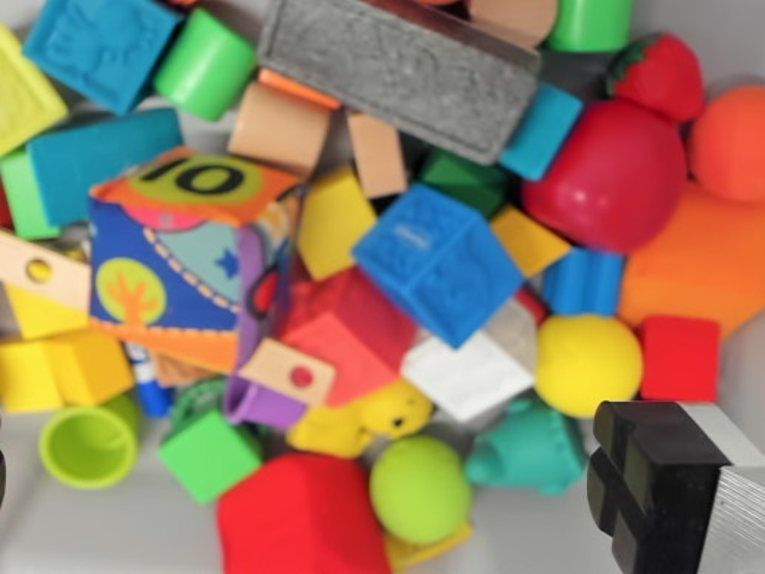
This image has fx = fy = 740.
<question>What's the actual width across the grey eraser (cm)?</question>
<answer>about 5.5 centimeters</answer>
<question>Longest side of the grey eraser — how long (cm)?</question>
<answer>about 12.8 centimeters</answer>
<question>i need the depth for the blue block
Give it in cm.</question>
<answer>about 35.4 centimeters</answer>
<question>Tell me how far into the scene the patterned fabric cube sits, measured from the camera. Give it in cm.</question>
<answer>about 32.4 centimeters</answer>
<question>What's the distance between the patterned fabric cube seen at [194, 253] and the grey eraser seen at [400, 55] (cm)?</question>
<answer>about 12.9 centimeters</answer>
